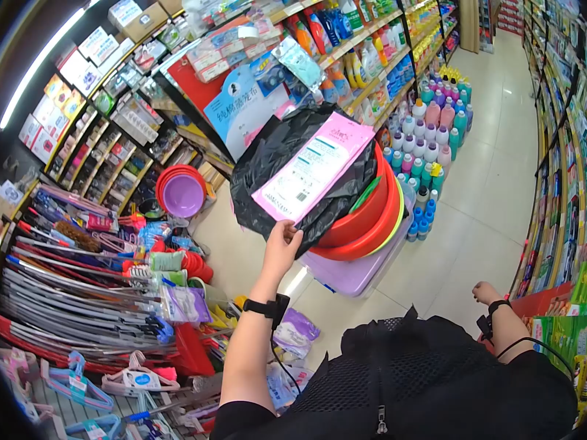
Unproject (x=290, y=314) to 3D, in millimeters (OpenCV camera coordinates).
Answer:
(-27, 639, 1444)

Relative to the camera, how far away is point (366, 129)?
2.088 ft

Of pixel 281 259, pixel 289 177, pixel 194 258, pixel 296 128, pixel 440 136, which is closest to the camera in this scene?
pixel 281 259

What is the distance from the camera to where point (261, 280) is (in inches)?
16.78

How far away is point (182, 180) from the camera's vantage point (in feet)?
7.279

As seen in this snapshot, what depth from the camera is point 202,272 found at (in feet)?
5.999

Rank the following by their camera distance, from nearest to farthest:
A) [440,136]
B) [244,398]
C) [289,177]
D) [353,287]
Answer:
[244,398]
[289,177]
[353,287]
[440,136]

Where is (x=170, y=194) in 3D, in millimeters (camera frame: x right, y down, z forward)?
(-1346, -268, 2209)

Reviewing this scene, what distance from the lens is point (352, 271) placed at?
3.190ft

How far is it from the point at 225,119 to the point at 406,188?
2.696ft

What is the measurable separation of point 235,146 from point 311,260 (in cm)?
64.4

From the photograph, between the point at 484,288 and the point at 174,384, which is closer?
the point at 484,288

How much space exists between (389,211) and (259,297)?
548mm

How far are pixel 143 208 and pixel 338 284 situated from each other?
91.23 inches

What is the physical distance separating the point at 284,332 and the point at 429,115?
6.185 ft

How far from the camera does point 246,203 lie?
2.209ft

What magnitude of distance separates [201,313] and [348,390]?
127.3cm

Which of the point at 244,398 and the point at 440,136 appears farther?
the point at 440,136

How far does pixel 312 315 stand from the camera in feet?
4.781

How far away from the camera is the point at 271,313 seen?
423 mm

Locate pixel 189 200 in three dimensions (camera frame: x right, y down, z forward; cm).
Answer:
(-111.4, -20.6, 223.0)

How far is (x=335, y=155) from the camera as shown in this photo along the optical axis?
640mm

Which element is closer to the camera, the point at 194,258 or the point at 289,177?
the point at 289,177
